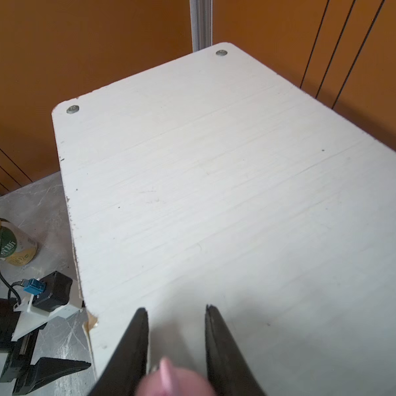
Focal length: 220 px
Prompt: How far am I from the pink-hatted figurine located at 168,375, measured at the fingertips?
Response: 0.038 metres

